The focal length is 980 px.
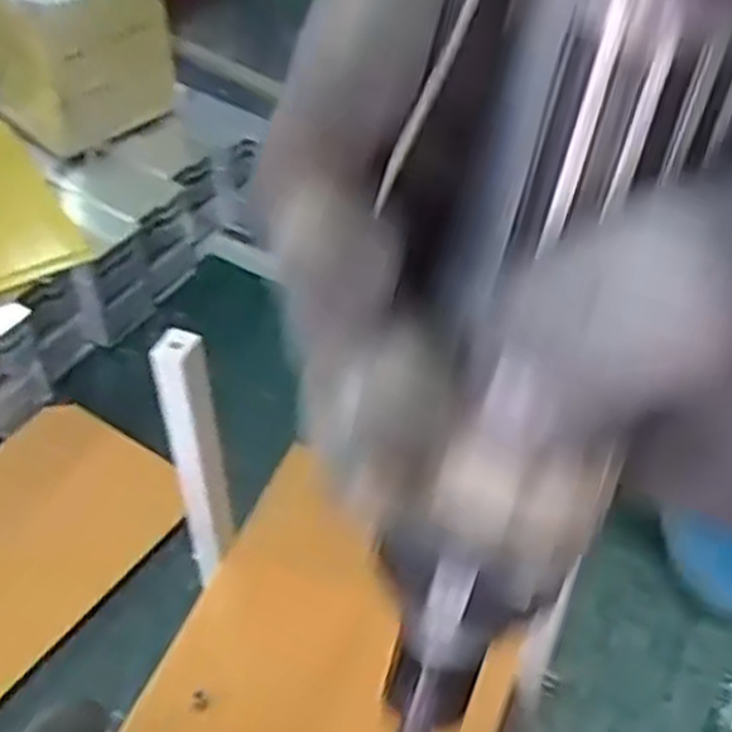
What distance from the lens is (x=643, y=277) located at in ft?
0.416

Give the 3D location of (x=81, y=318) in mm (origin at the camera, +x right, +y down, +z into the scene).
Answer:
(-191, -32, 668)

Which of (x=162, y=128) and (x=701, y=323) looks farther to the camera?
(x=162, y=128)

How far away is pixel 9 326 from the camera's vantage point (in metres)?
0.615

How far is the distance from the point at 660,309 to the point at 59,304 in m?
0.586

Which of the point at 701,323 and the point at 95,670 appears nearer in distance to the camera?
the point at 701,323

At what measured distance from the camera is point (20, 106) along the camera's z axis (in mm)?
714

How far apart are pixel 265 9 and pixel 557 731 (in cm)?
85.6

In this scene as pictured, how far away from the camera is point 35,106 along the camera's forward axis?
2.306 ft

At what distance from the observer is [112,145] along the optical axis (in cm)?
73.0

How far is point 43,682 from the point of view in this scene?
0.533 meters

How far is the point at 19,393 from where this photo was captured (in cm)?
64.4

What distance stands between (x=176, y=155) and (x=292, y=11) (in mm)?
420

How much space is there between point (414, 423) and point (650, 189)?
0.047m

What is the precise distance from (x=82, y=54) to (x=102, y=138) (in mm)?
70

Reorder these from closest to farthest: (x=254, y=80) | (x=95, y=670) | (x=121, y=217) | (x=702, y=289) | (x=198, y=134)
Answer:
1. (x=702, y=289)
2. (x=95, y=670)
3. (x=121, y=217)
4. (x=198, y=134)
5. (x=254, y=80)

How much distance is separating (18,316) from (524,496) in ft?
1.716

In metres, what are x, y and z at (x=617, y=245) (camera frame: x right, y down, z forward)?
(0.034, -0.016, 0.131)

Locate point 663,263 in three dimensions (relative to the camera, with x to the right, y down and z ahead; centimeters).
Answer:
(3.9, -1.3, 12.6)

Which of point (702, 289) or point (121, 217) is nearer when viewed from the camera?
point (702, 289)

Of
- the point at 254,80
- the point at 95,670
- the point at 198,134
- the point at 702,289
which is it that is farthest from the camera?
the point at 254,80

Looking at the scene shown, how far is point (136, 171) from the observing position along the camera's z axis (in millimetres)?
717

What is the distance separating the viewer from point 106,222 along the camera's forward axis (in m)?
0.680
